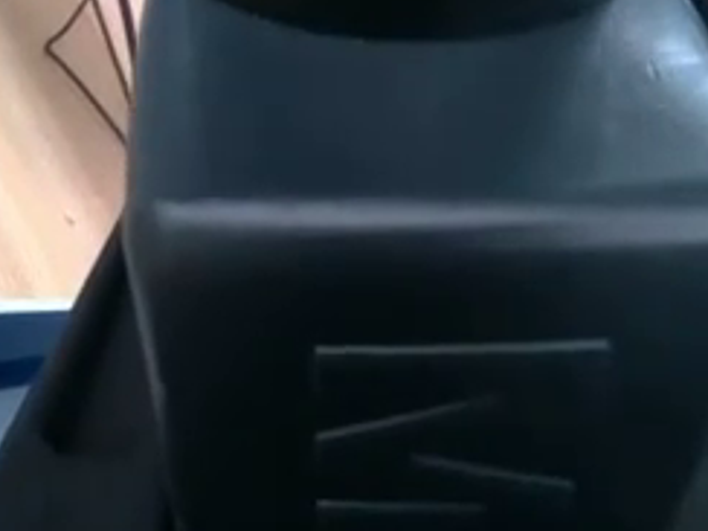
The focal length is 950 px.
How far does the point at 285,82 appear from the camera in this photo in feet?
0.192

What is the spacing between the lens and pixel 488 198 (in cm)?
5.4

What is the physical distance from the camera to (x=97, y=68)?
494 millimetres

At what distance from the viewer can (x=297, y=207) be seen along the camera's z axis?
5.3 cm

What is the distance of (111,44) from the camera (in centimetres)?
53.0

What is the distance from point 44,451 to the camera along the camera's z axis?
7.8cm

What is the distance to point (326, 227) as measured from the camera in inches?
2.08

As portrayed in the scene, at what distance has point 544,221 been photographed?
5.4cm
